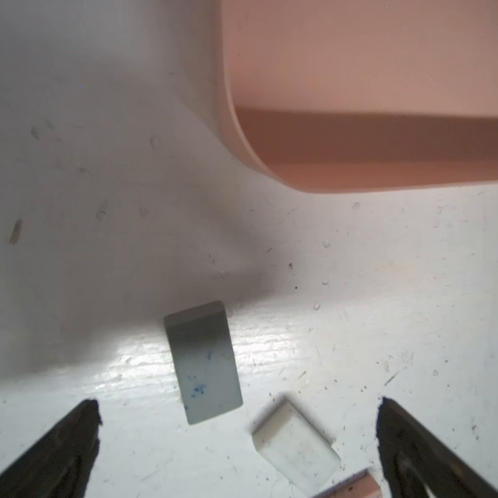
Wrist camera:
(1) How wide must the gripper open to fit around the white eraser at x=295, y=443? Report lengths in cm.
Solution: ~2.7 cm
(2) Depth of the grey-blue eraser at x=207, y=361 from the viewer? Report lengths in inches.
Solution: ~4.6 in
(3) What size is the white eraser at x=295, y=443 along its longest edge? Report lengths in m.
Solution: ~0.048 m
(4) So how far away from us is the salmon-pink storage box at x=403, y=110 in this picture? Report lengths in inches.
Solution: ~5.0 in
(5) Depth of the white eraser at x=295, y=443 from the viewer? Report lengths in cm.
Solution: ~13.8 cm
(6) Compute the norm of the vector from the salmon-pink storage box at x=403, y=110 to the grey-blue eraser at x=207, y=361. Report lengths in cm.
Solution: ~13.2 cm
